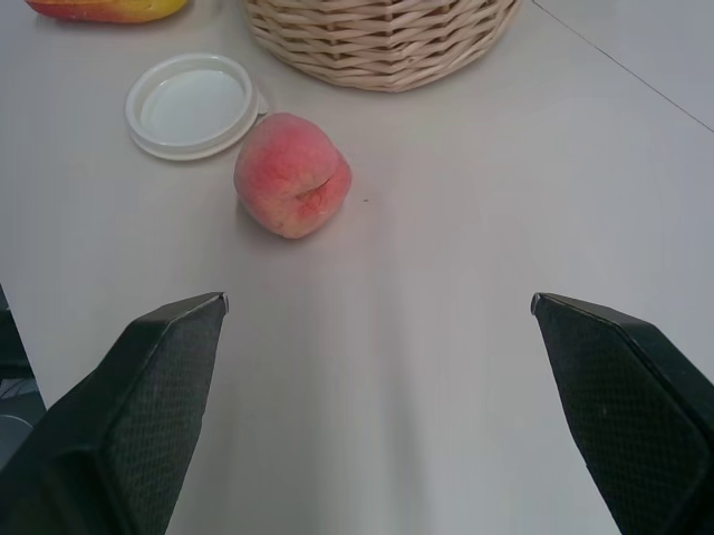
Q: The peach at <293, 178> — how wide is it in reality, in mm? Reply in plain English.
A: The peach at <293, 178> is approximately 57 mm in width.
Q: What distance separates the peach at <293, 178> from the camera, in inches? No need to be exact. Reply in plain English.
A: The peach at <293, 178> is at a depth of 8 in.
